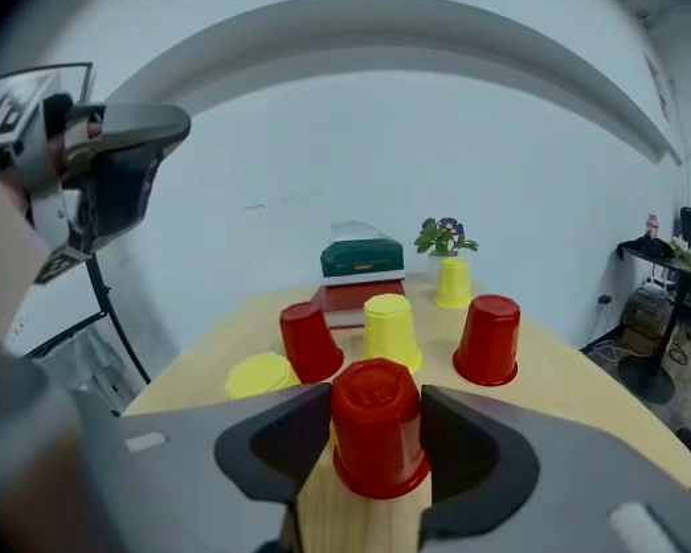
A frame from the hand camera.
Question: Tell me which of the point at (228,278) and the point at (429,297) sits nearer to the lens.
Answer: That's the point at (429,297).

Question: Give the depth of the point at (293,171) relative to the camera.
Answer: 0.505 m.

Question: need distance the point at (207,234) to the point at (293,171)
Answer: 0.318 m

Question: depth from camera for the point at (262,158)
Answer: Around 0.497 m.

